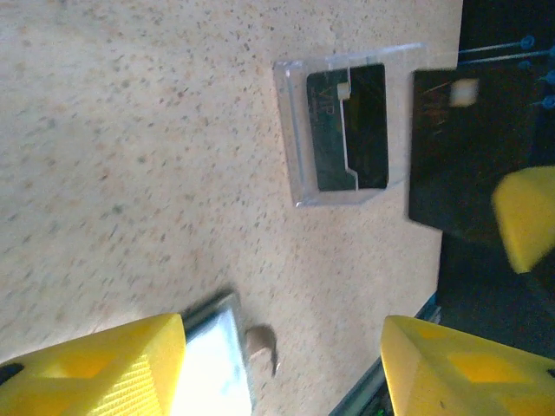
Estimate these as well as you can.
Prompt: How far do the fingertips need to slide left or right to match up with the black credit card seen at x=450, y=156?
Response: right 8.2 cm

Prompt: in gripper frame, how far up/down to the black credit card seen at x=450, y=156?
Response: up 2.0 cm

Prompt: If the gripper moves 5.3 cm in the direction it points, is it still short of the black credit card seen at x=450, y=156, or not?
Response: yes

